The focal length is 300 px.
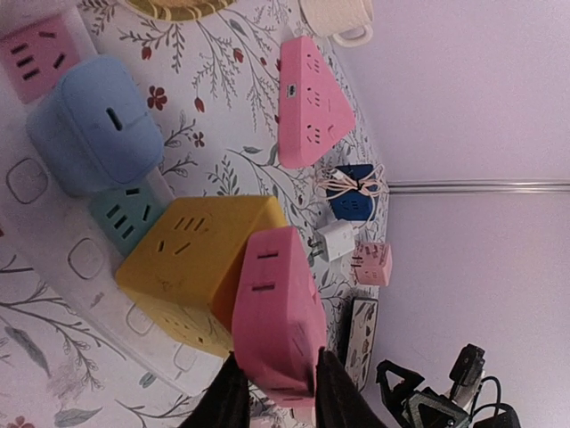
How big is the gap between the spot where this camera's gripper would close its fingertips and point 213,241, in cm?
5.2

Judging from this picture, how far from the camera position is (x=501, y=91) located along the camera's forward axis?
0.46 m

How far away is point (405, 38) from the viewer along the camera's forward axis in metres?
0.44

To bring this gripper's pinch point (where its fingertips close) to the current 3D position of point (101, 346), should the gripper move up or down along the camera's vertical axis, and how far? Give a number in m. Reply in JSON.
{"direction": "down", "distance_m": 0.025}

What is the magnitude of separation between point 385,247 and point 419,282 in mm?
305

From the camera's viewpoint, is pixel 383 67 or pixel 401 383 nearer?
pixel 401 383

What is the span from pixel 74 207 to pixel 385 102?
619 mm

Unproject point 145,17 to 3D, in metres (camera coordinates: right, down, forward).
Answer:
(-0.090, -0.127, 0.159)

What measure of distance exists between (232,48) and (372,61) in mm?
367

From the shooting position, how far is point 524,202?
0.68 meters

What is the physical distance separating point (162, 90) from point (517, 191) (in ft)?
3.02

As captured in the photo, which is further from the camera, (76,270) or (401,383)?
(401,383)

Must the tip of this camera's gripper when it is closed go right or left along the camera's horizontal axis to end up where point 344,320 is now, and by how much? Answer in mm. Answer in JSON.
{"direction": "right", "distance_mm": 107}

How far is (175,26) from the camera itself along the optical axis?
7.18 inches

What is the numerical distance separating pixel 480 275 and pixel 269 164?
0.69 meters

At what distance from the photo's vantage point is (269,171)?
0.961 ft

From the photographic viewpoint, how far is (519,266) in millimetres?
622

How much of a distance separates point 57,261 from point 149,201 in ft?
0.18

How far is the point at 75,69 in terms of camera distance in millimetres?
68

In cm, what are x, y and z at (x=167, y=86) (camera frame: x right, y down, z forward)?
(-7.7, -8.3, 18.2)

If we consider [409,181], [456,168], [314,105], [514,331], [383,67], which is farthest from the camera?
[409,181]

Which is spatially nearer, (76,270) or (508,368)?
(76,270)

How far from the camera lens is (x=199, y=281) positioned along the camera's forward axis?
10.0cm

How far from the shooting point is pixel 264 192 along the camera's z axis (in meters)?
0.28

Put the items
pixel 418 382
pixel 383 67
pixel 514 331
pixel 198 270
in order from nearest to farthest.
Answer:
pixel 198 270 < pixel 418 382 < pixel 383 67 < pixel 514 331

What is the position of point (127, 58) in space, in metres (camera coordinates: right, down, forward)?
(-0.094, -0.092, 0.153)

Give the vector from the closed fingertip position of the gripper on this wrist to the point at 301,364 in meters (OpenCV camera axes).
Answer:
(0.005, -0.009, -0.017)
